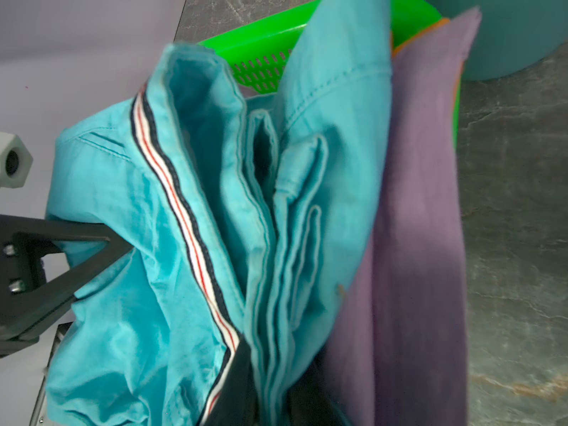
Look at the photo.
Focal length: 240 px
what depth is the spot at x=161, y=371 at -> The camera is 16 centimetres from the spot at x=161, y=371.
Estimate the distance from the camera to the spot at x=520, y=68. -> Its depth is about 18 centimetres.
Which of the spot at x=481, y=87 and the spot at x=169, y=188 is the camera farther from? -> The more distant is the spot at x=481, y=87.
What's the camera's distance to the spot at x=63, y=288? -> It's about 13 centimetres away.
I want to know how far the spot at x=243, y=13 is from the camera. -> 31 centimetres, roughly.
How far apart, point to point, are the spot at x=505, y=120 and the spot at x=243, y=13? -> Somewhere around 31 centimetres.
Distance of the spot at x=505, y=120 from the lens? -> About 19 centimetres from the camera.
